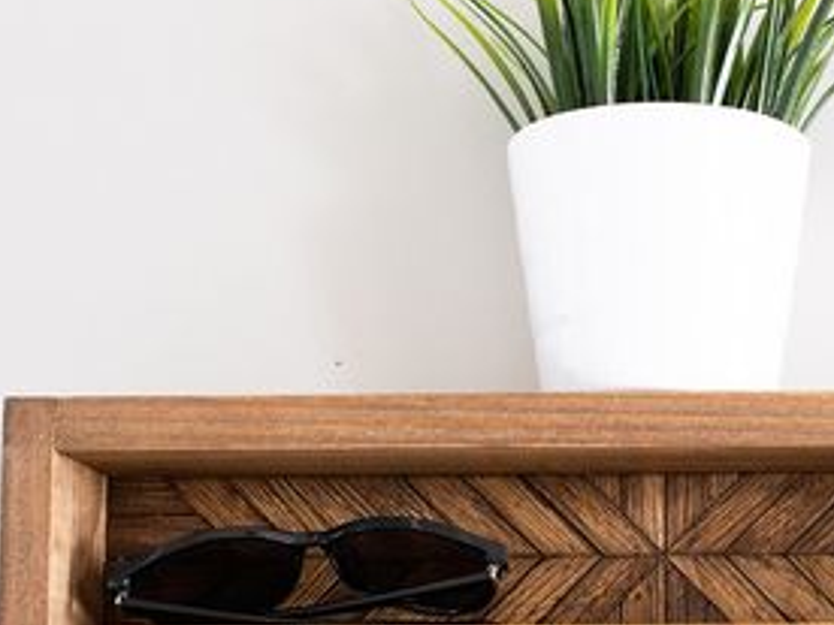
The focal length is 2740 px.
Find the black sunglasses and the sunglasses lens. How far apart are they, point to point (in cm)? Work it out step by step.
Black sunglasses: at (282, 560), depth ≈ 95.9 cm
Sunglasses lens: at (222, 575), depth ≈ 95.6 cm
Offset across the image ≈ 2.1 cm
Depth offset = 95.9 − 95.6 = 0.3 cm
Straight-line distance = √(offset across the image² + depth offset²) = √(2.1² + 0.3²) = 2.1 cm
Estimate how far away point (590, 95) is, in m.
0.97
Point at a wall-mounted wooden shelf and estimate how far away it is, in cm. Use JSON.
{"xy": [651, 532], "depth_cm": 101.7}
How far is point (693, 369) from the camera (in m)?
0.95
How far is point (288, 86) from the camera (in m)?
1.06
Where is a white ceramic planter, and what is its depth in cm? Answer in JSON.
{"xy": [660, 246], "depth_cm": 94.8}
